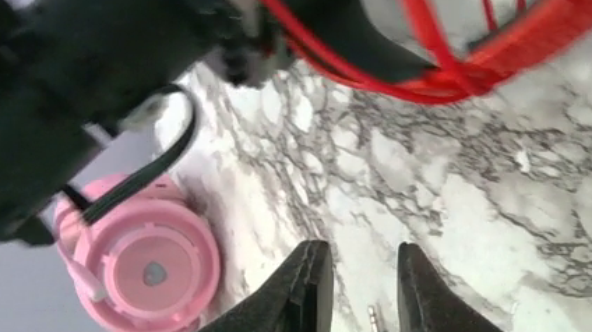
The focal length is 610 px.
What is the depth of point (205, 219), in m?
0.509
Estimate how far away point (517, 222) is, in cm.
23.4
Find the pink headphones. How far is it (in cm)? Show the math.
Position in the image: (144, 257)
Opposite edges: (77, 290), (210, 233)
Span in pixels = √((210 - 77)² + (290 - 233)²) = 145 px
True span ≈ 9.9 cm
Depth = focal length · true span / span in pixels = 610 · 9.9 / 145 = 41.6 cm
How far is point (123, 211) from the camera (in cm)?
44.1
